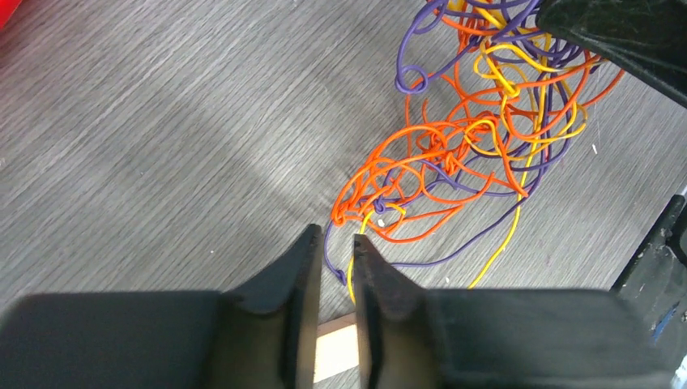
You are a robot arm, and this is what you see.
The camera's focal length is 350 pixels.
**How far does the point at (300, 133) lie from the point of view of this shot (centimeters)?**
around 19.2cm

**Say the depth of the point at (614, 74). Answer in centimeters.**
around 26.8cm

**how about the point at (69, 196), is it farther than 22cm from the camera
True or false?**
false

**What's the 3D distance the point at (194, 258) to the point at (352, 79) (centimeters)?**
around 13.0cm

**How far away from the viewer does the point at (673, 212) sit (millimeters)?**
around 300mm

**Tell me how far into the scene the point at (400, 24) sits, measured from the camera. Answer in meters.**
around 0.208m

